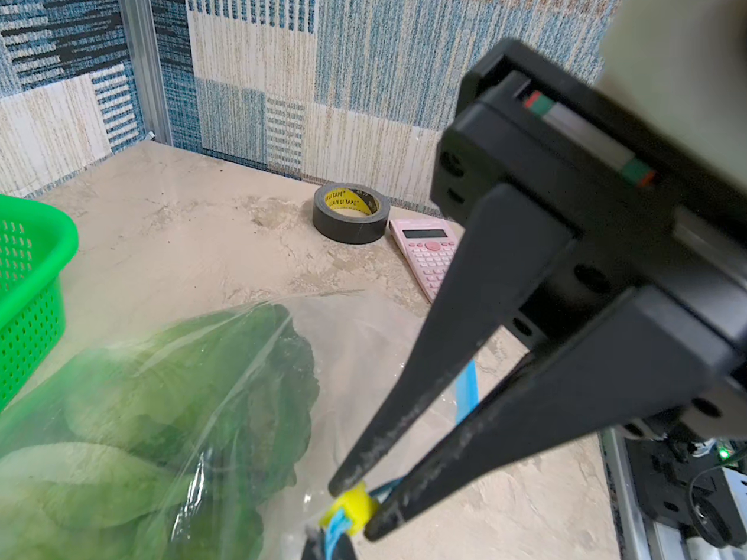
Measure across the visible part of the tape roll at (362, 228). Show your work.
Actual size ≈ 10.1 cm
Opposite edges: (312, 211), (388, 216)
Apparent size = √((388 − 312)² + (216 − 211)²) = 76 px
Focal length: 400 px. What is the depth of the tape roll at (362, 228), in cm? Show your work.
Depth = focal length × actual size / apparent size = 400 × 10.1 / 76 = 53.2 cm
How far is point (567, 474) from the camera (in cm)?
32.7
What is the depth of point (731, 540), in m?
0.283
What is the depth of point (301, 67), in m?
0.581
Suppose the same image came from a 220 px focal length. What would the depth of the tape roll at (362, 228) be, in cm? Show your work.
Depth = focal length × actual size / apparent size = 220 × 10.1 / 76 = 29.2 cm
